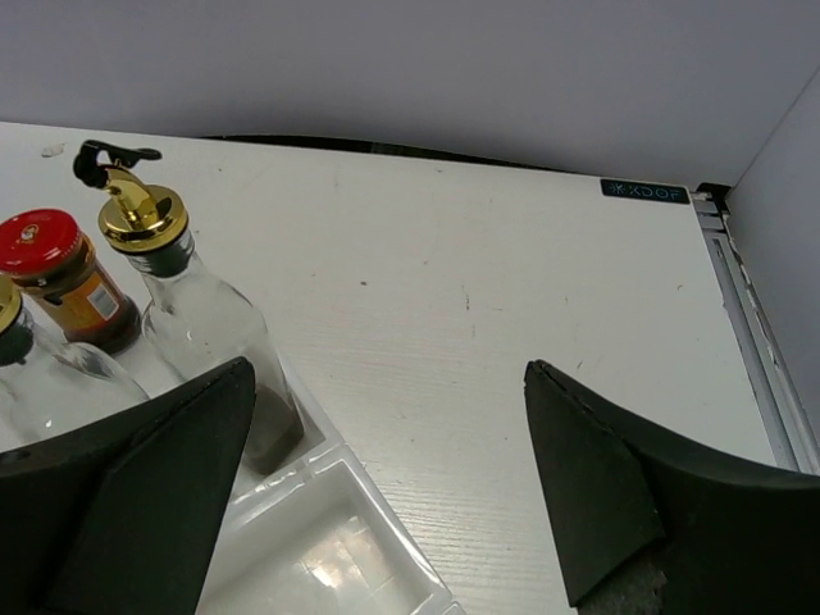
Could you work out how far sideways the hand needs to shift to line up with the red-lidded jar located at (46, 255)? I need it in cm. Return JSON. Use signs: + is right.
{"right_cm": -26.9}
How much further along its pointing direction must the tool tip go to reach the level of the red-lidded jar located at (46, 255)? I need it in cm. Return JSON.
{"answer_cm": 18.7}
